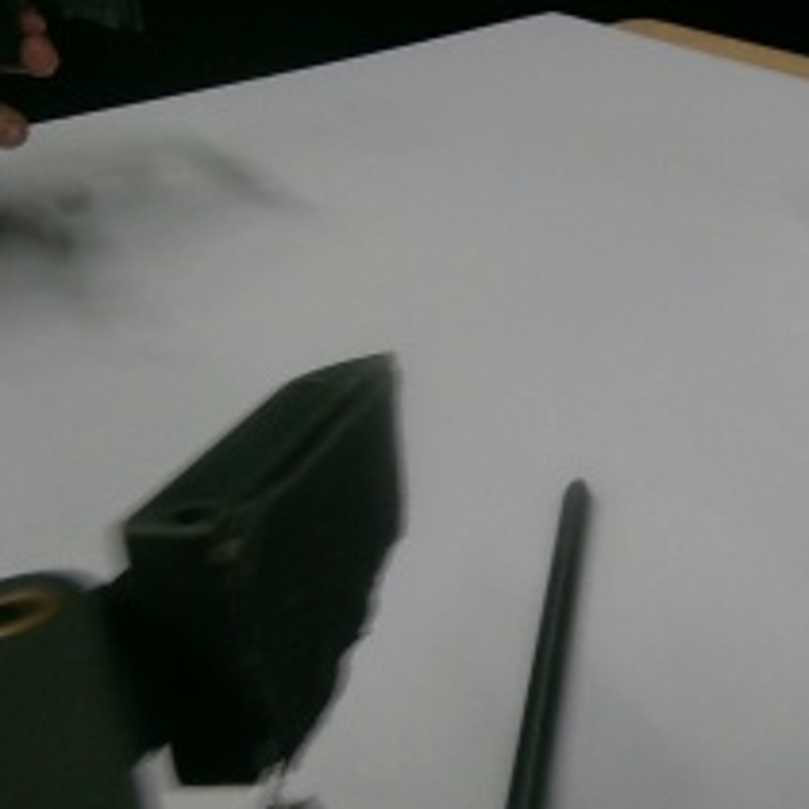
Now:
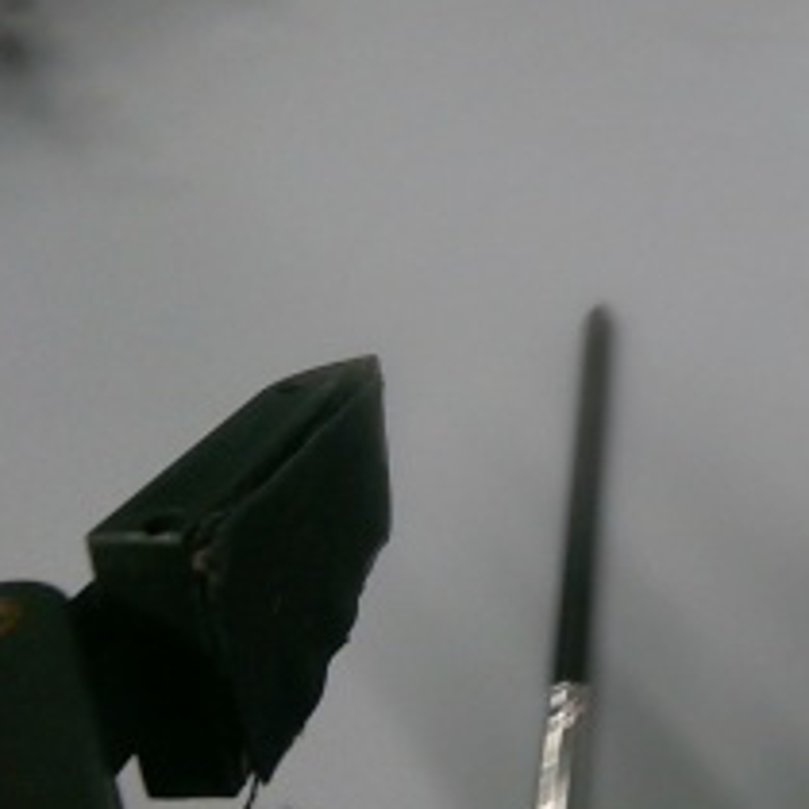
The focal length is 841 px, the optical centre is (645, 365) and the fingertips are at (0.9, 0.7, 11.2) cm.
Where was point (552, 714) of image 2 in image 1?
out of view
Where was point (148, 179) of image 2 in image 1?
[161, 351]
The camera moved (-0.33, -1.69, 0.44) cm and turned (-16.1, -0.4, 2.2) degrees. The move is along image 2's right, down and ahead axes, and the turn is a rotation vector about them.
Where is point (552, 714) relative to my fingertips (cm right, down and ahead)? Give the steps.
Same point in image 1: out of view, so can't triangulate
Depth by eye ~ 16.7 cm
Right of the camera = (x - centre x) * depth / focal length = (552 - 645) * 16.7 / 841 = -1.8 cm
Down from the camera = (y - centre y) * depth / focal length = (714 - 365) * 16.7 / 841 = 6.9 cm
Offset = (right, down, depth) - fingertips = (-1.8, 6.9, 16.7) - (0.9, 0.7, 11.2) = (-2.7, 6.2, 5.5) cm
If I closed now, would that point be between the fingertips? no
